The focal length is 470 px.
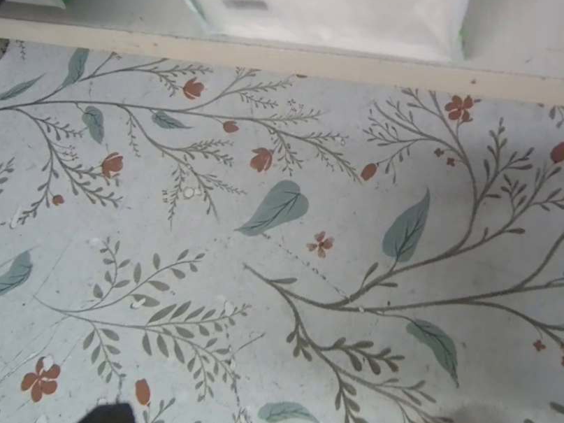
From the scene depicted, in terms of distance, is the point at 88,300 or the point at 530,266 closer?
the point at 530,266

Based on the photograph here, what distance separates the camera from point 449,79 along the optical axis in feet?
0.499

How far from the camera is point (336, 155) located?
0.221 meters

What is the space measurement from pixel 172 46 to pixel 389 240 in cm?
11.6

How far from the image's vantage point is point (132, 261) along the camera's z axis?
0.235 meters

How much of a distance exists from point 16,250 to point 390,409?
192 mm

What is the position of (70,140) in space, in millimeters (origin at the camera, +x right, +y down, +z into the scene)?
(-109, -37, 265)

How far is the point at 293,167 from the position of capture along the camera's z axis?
0.740ft

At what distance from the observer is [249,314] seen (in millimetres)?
213

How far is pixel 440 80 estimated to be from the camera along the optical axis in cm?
15.4

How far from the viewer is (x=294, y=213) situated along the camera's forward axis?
0.719 feet

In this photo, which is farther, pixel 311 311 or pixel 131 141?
pixel 131 141

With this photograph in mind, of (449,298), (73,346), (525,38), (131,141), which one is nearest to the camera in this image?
(525,38)

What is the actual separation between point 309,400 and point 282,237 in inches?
2.54

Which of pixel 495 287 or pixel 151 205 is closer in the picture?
pixel 495 287

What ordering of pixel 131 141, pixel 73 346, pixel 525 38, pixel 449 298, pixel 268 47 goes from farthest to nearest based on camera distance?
pixel 131 141 > pixel 73 346 > pixel 449 298 > pixel 268 47 > pixel 525 38

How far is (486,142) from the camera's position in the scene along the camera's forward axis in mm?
202

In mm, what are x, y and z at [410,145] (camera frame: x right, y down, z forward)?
(61, -29, 212)

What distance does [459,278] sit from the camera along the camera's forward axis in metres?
0.191

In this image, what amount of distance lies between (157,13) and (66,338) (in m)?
0.141

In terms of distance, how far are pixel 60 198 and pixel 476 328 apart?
0.683 feet

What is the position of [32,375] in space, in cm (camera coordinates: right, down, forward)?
(-10.8, 6.6, 23.4)

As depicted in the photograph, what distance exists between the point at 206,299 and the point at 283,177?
0.062 m
